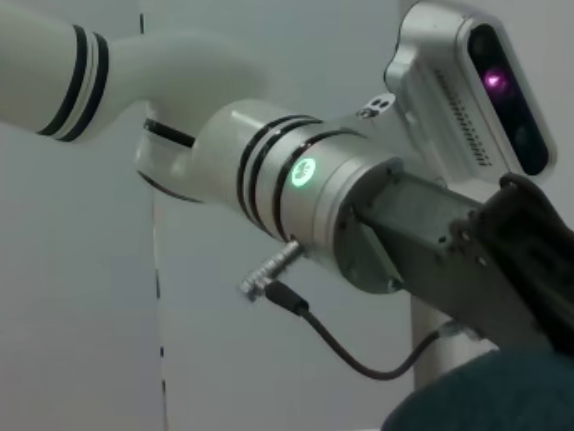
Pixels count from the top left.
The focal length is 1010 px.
The straight-line distance between the white panelled wall located at x=5, y=360 and the spot at pixel x=9, y=334 is 4 centimetres.
The direct distance between the spot at pixel x=97, y=274 and the spot at pixel x=24, y=101 works out to 122 centimetres.
From the camera, the white panelled wall located at x=5, y=360 is more distant than the spot at pixel x=24, y=101 by 119 centimetres.
The segment joining the spot at pixel x=301, y=425 and the spot at pixel x=172, y=334 has a length of 27 centimetres.
In camera coordinates, the spot at pixel x=97, y=274 has a depth of 168 centimetres.
The spot at pixel x=9, y=334 sits 167 centimetres from the camera.
Taking depth into account, the spot at pixel x=50, y=246 and the spot at pixel x=204, y=316 are 28 centimetres apart.
